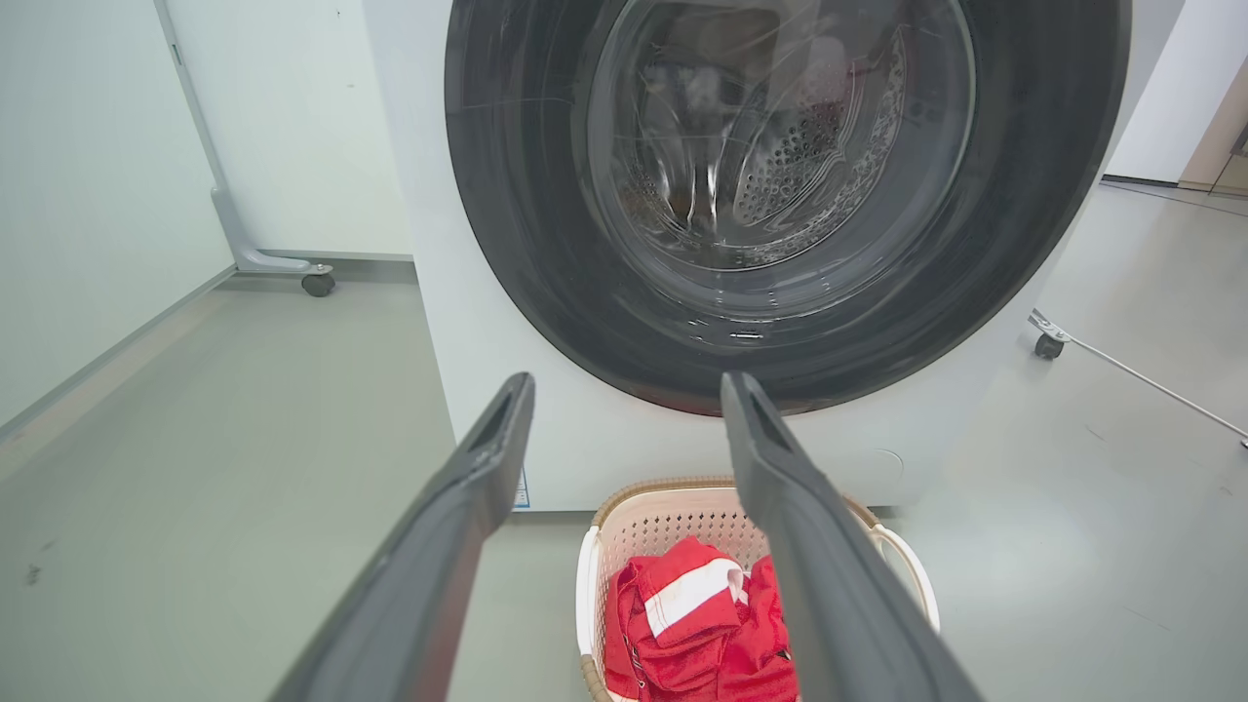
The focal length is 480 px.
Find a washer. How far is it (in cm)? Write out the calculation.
Position in the image: (756, 186)
Edges: (414, 254), (1055, 254)
Size in the image = 1055 - 414 = 641 px
True size ≈ 54.3 cm
Depth = focal length · true size / size in the image = 480 · 54.3 / 641 = 40.7 cm
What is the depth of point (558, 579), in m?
0.555
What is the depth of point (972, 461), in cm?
77.7
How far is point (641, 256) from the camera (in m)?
0.428
